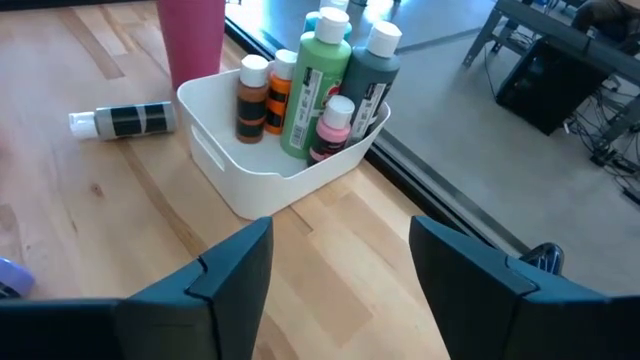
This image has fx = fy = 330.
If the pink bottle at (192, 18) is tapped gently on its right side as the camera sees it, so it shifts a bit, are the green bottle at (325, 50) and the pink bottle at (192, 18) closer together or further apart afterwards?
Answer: Further apart
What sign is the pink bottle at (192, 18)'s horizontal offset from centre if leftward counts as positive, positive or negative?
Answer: Positive
